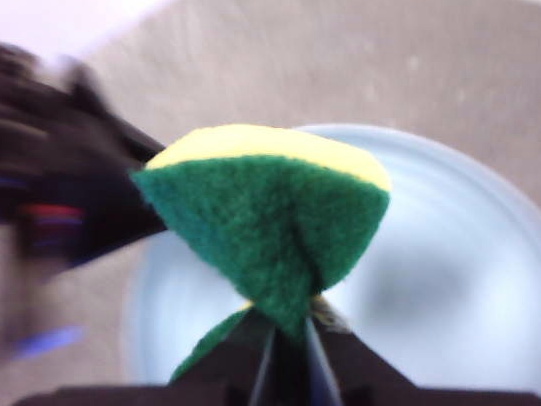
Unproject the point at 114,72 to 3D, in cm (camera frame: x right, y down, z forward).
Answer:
(-22.0, -18.5, 65.6)

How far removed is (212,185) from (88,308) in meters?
0.366

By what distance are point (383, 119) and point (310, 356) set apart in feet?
1.443

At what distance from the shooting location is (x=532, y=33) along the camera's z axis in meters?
0.546

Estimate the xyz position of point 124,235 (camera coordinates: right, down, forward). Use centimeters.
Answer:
(-7.1, 1.6, 22.4)

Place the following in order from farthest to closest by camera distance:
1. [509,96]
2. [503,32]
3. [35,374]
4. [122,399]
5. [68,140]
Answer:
[503,32]
[509,96]
[35,374]
[68,140]
[122,399]

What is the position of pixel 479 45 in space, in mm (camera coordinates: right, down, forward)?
(256, -193, 549)

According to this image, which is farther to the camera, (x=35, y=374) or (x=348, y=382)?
(x=35, y=374)

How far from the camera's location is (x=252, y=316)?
0.109m

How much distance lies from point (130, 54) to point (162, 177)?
638mm

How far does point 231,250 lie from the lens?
10.7 centimetres

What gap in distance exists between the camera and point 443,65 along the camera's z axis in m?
0.539

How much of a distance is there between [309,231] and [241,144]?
0.088 feet

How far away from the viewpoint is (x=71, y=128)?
212 millimetres

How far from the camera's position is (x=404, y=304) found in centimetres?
35.3

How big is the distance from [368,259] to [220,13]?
0.497 metres

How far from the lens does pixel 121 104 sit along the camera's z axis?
608 millimetres

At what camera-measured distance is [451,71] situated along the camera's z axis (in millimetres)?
530

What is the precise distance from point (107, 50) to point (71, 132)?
0.546 m

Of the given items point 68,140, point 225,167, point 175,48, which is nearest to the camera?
point 225,167

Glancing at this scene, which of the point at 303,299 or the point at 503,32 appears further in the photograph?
the point at 503,32

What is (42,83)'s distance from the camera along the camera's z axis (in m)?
0.224

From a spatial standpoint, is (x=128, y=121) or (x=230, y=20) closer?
(x=128, y=121)
